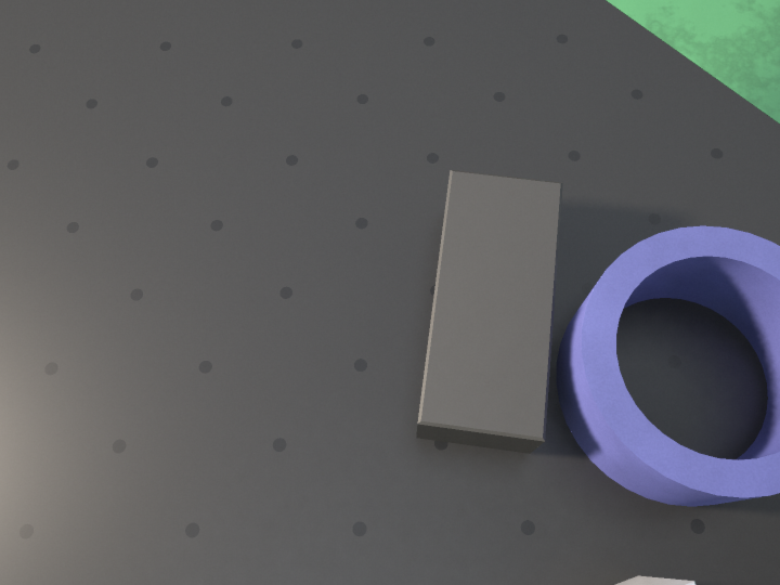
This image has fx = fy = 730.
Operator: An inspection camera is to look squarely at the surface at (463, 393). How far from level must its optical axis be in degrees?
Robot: about 90°
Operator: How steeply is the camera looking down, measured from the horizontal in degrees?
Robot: about 70°
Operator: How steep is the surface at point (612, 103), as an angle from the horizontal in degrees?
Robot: about 0°
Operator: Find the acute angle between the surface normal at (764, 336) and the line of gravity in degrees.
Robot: about 90°
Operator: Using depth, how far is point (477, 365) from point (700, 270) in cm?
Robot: about 9.8 cm
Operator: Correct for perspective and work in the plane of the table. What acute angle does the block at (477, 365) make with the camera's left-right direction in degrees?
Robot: about 82°
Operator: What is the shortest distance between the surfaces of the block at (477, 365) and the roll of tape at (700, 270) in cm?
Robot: about 0.8 cm
